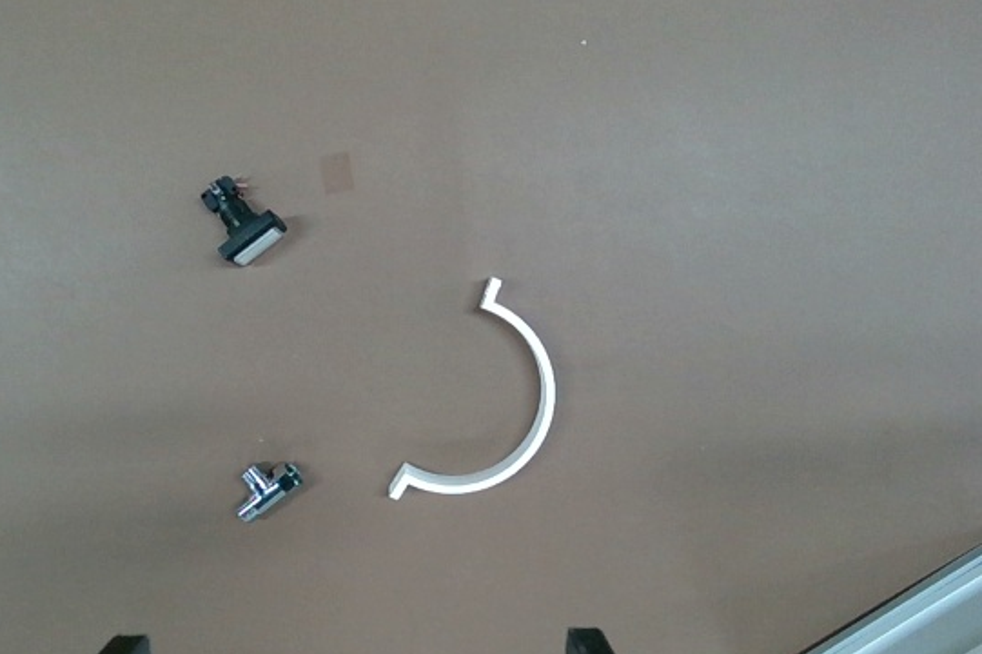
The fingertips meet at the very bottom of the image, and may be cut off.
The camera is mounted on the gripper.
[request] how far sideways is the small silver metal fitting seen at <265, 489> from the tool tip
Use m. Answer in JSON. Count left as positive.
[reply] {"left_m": 0.10}
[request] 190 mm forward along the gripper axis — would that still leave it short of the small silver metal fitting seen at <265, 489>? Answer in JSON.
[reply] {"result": true}
